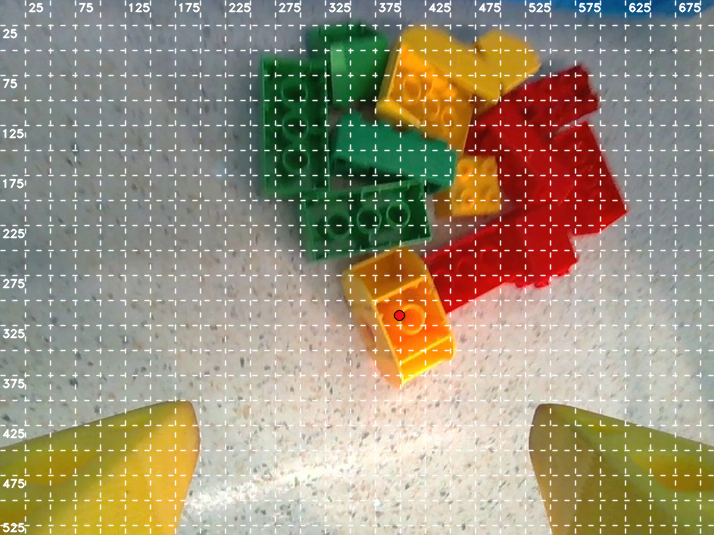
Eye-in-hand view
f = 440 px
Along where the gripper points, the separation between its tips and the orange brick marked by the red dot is 0.099 m.
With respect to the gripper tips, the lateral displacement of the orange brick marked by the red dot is 0.016 m to the right.
